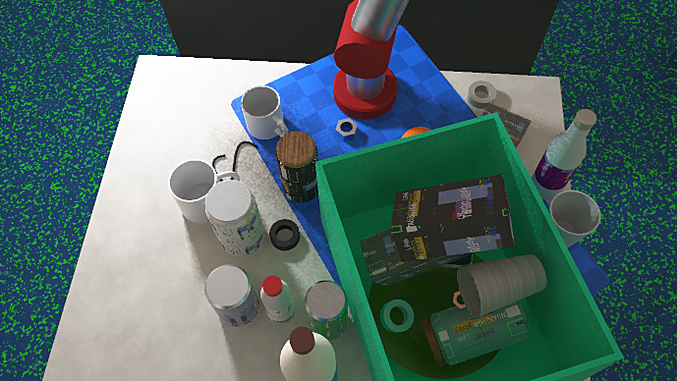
Q1. Could you figure out which of the spot at pixel 569,105 and the jar at 298,166 is farther away?
A1. The spot at pixel 569,105, I'd say.

Q2. If I drew a straight line from the jar at 298,166 to the spot at pixel 507,31, how long would it be?
A2. Roughly 28.0 in.

Q3. Give the depth of the spot at pixel 507,31 relative to the camera.
A3. The spot at pixel 507,31 sits about 57.6 in away.

Q4. How far is the spot at pixel 51,1 from me, looking through this camera?
A4. The camera is 98.4 in from the spot at pixel 51,1.

